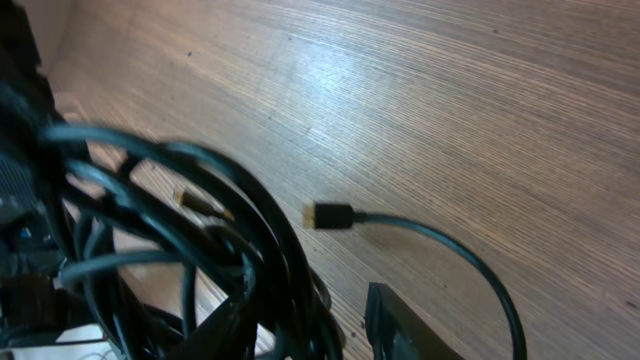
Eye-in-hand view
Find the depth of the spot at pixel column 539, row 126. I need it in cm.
27.0
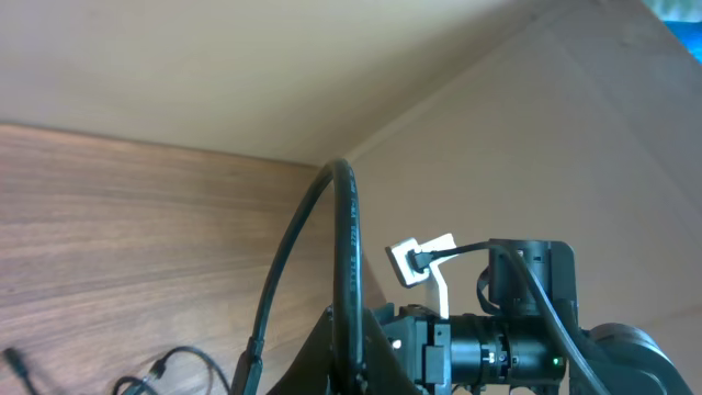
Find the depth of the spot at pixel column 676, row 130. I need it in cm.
64.7
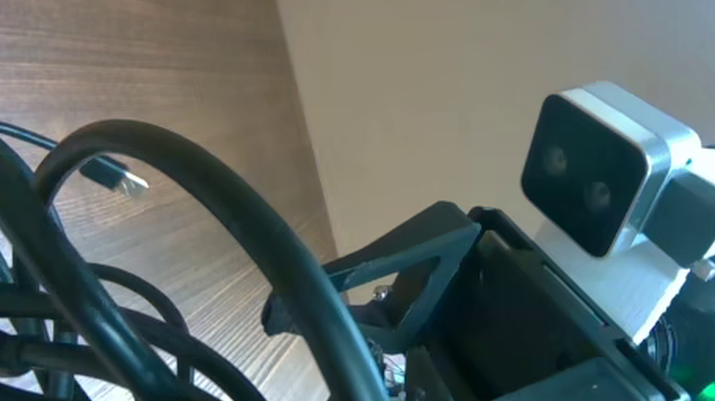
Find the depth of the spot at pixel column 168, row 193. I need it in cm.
54.9
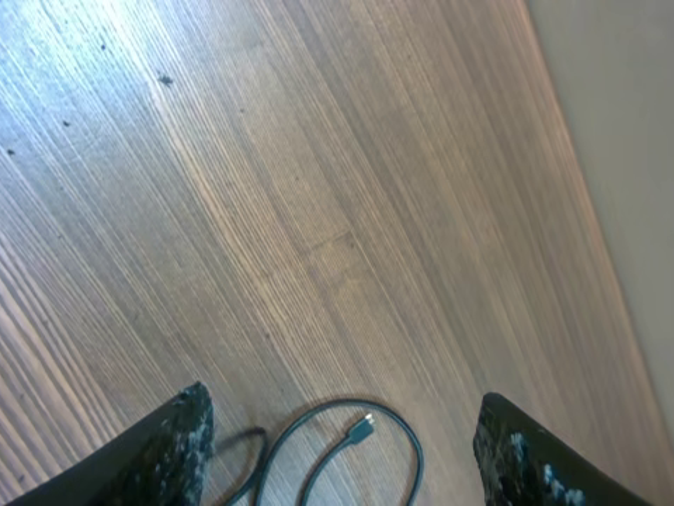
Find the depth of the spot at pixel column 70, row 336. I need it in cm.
31.4
